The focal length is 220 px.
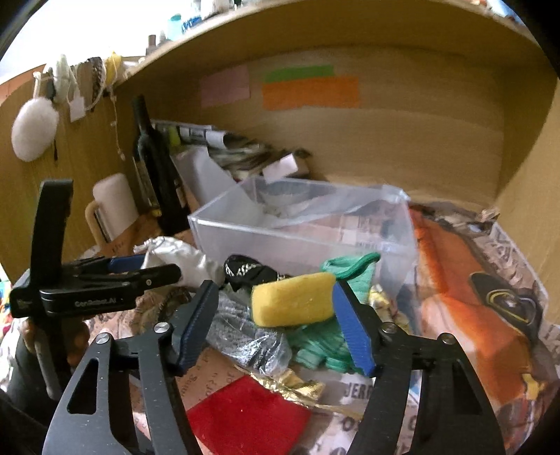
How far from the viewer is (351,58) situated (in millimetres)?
288

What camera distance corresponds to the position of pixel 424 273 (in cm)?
23.5

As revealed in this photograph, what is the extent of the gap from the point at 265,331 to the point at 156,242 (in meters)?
0.160

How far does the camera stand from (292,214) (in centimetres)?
39.1

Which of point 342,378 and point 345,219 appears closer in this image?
point 342,378

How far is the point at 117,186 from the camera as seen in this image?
33.1cm

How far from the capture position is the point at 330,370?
0.152m

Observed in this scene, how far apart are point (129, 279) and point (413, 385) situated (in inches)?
9.55

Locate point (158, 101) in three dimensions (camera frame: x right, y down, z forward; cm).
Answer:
(-30.3, -33.5, 42.2)

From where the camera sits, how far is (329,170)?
17.20 inches

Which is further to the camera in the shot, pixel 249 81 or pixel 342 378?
pixel 249 81

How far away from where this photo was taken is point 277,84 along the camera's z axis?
0.380m

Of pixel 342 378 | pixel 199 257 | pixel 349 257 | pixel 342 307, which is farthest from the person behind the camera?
pixel 199 257

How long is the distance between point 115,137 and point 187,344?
49.2 centimetres

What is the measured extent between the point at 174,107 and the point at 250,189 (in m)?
0.380

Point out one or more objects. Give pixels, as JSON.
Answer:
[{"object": "red sheet", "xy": [245, 417]}]

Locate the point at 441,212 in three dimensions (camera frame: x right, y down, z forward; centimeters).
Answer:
(35.0, -3.9, 35.5)

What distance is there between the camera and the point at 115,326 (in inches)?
7.65
